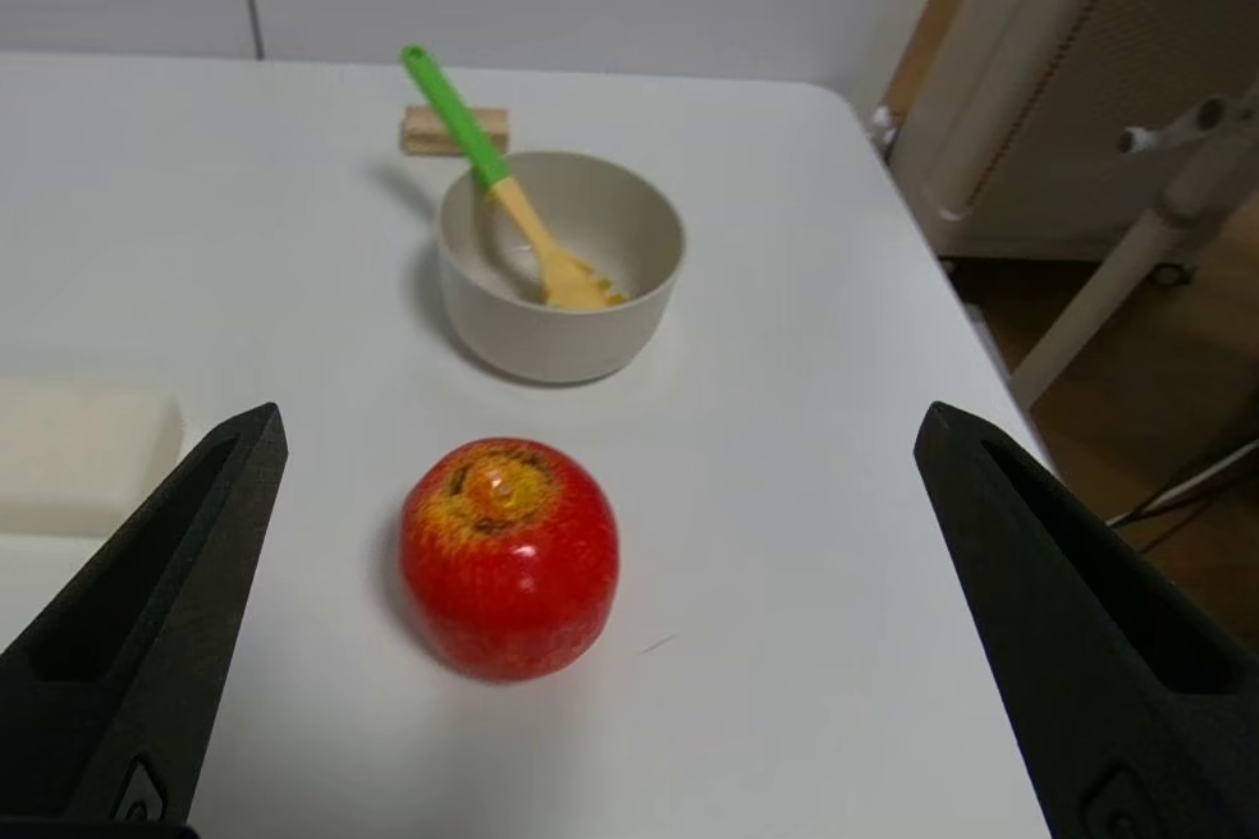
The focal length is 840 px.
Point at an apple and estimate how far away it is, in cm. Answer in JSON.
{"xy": [508, 555], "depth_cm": 25.6}
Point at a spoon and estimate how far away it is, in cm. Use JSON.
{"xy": [506, 192], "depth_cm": 39.2}
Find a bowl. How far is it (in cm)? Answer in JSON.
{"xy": [554, 345], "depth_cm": 36.1}
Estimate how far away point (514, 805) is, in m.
0.28
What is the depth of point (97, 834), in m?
0.06
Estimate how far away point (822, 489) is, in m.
0.37
